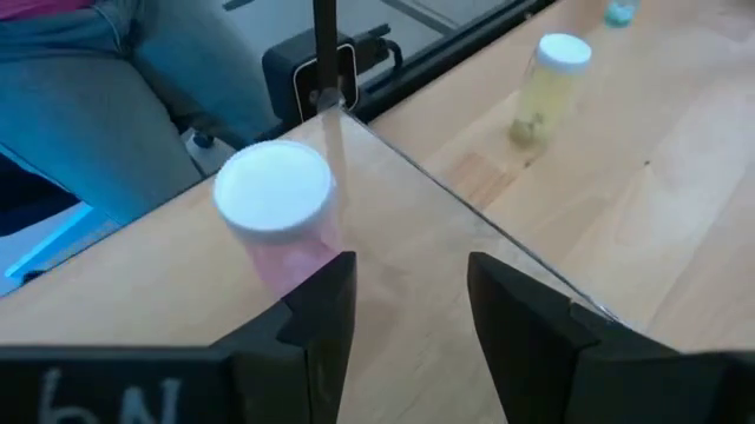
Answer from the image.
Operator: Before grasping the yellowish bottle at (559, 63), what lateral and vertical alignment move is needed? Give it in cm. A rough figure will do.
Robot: right by 8 centimeters, then up by 6 centimeters
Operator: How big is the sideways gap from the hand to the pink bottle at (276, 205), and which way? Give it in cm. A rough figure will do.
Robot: left by 3 centimeters
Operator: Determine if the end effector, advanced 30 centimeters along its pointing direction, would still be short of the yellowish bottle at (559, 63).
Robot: no
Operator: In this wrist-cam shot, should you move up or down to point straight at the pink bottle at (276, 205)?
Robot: up
